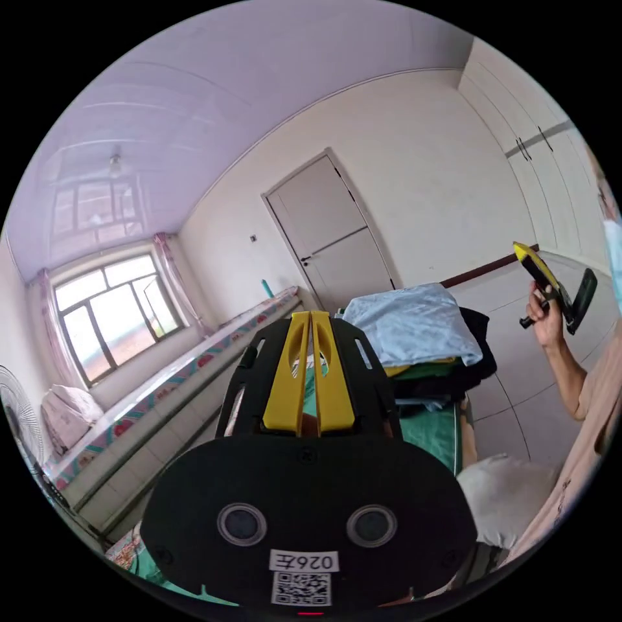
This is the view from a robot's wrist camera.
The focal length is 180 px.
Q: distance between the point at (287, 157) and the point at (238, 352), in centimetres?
356.8 centimetres
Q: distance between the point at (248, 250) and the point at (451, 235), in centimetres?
398.6 centimetres
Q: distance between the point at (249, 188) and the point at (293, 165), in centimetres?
108.0 centimetres
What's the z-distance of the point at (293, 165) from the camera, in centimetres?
273.4 centimetres
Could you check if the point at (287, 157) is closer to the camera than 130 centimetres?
nope
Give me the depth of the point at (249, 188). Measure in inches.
124.9 inches
